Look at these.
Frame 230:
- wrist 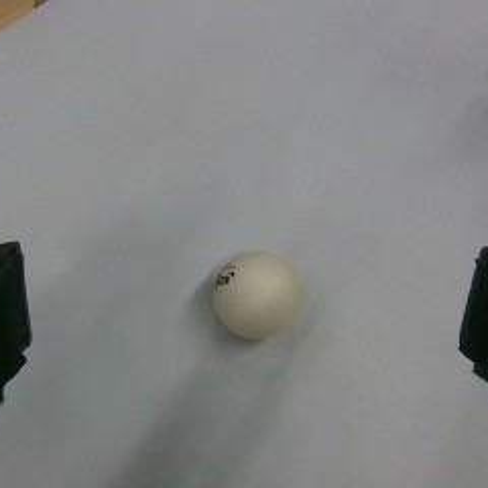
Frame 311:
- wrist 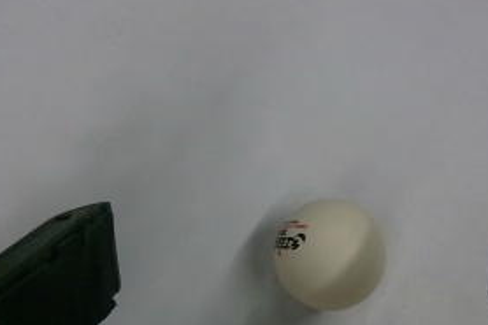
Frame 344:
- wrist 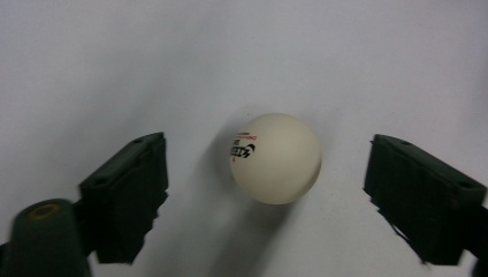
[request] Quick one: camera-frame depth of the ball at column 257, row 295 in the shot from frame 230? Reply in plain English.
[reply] The ball at column 257, row 295 in the shot from frame 230 sits 18.8 centimeters from the camera.
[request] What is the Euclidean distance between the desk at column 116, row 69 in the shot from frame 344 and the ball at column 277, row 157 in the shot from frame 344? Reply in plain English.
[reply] A string stretched from the desk at column 116, row 69 in the shot from frame 344 to the ball at column 277, row 157 in the shot from frame 344 would measure 9.6 centimeters.
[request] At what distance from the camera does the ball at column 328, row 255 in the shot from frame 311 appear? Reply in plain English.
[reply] The range from the camera to the ball at column 328, row 255 in the shot from frame 311 is 12.2 centimeters.
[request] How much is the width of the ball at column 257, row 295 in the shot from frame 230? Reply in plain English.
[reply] The ball at column 257, row 295 in the shot from frame 230 is roughly 4.0 centimeters across.
